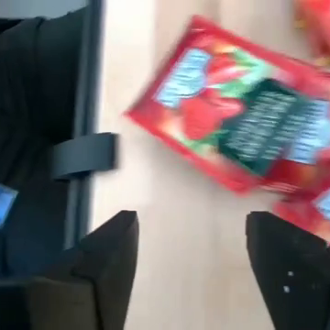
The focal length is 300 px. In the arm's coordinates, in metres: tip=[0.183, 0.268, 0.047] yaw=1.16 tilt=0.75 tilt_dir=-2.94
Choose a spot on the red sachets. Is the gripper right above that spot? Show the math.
Red sachets: pixel (237, 101)
Where the gripper would land: (234, 224)
Gap right in the image: about 0.010 m
Gap up in the image: about 0.058 m
Image right, in the arm's axes = (cos(yaw), sin(yaw)) = (cos(1.16), sin(1.16)) = (0.399, 0.917)
Image up, in the arm's axes = (-sin(yaw), cos(yaw)) = (-0.917, 0.399)
Move = gap right * image right + gap up * image up = 0.010 * (0.399, 0.917) + 0.058 * (-0.917, 0.399) = (-0.049, 0.032) m
Target = tip + move = (0.183, 0.268) + (-0.049, 0.032) = (0.134, 0.300) m
Distance to move = sqrt((-0.049)^2 + 0.032^2) = 0.059 m
Lined up (within 0.02 m)? 0.059 >= 0.02, so no
